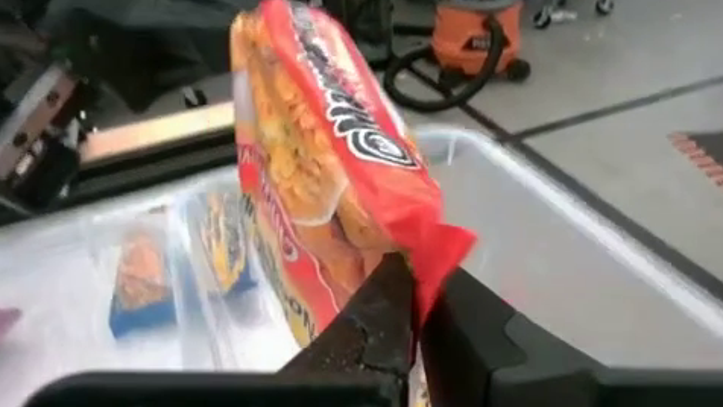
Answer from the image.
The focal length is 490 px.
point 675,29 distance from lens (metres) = 3.1
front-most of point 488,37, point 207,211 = point 207,211
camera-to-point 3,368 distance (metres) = 0.4
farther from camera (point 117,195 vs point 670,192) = point 670,192
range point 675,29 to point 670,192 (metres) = 1.9
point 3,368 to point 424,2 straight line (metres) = 3.6
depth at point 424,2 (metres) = 3.5
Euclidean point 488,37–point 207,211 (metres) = 2.3
